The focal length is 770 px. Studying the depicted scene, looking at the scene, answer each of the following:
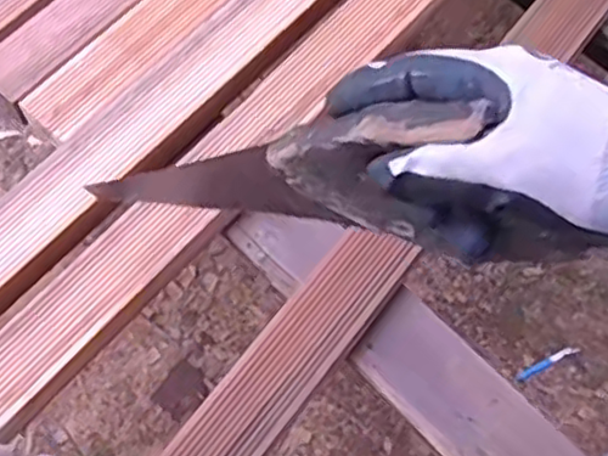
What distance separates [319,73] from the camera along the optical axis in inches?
30.88

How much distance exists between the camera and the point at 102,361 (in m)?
1.514

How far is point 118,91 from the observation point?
797 millimetres

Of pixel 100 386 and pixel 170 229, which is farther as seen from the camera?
pixel 100 386

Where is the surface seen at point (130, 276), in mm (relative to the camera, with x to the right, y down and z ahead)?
(-162, 46, 712)

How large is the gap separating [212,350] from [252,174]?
109.6 cm

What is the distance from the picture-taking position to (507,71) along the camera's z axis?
32.4 cm

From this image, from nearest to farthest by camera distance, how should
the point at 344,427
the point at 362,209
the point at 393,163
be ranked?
1. the point at 393,163
2. the point at 362,209
3. the point at 344,427

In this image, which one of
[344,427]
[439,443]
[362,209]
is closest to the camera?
[362,209]

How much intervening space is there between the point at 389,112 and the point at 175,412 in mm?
1214

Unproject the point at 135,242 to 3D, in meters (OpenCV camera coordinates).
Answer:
(-0.157, 0.014, 0.710)

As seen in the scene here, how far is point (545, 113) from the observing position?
307mm

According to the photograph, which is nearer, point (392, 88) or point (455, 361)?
point (392, 88)

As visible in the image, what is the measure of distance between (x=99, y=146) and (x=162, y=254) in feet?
0.441

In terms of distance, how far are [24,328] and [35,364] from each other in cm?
3.4

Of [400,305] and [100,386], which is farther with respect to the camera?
[100,386]

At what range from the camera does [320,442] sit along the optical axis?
1.473m

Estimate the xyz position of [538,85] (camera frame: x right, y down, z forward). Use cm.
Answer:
(9.4, -5.7, 31.5)

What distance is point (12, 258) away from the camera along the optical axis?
0.727 metres

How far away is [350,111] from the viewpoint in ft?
1.242

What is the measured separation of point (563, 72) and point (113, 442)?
1.327m

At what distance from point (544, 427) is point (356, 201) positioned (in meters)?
0.389

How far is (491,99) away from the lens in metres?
0.324
